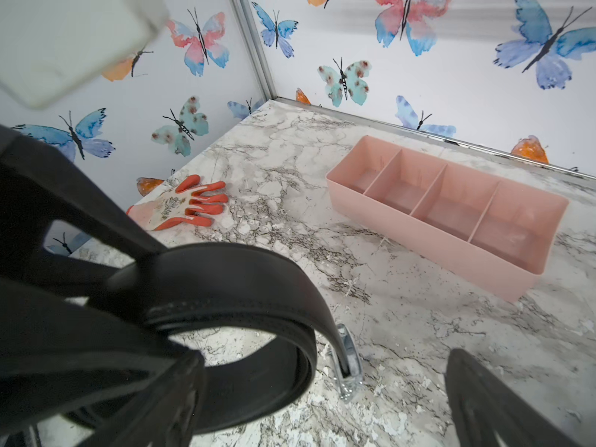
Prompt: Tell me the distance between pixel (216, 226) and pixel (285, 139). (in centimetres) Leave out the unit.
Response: 25.5

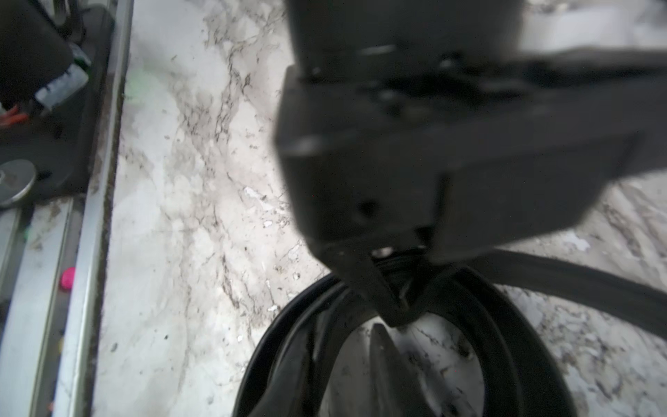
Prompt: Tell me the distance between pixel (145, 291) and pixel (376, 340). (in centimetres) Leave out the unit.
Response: 13.0

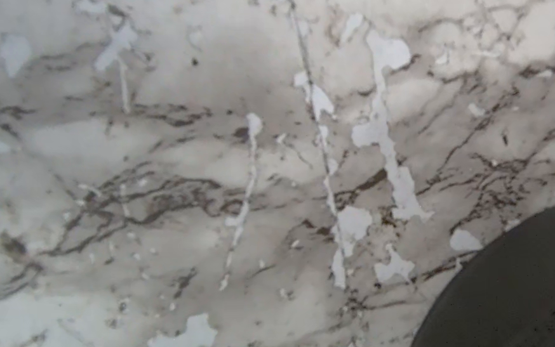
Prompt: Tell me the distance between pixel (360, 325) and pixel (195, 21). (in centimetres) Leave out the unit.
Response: 7.9

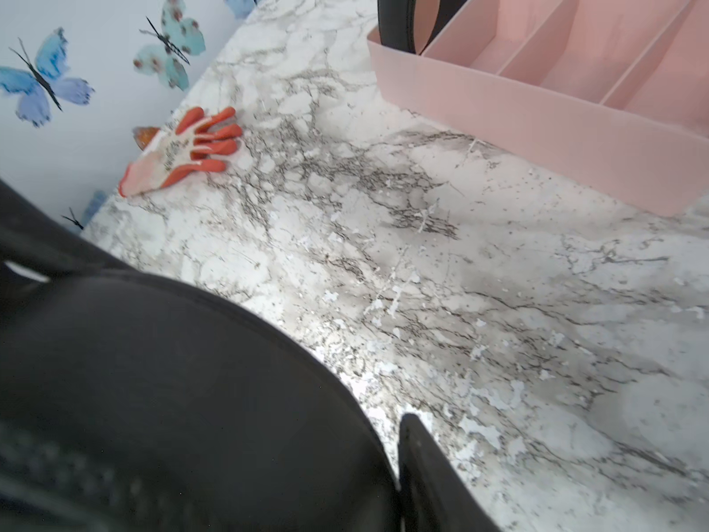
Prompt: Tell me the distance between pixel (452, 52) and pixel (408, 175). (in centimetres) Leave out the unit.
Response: 11.4

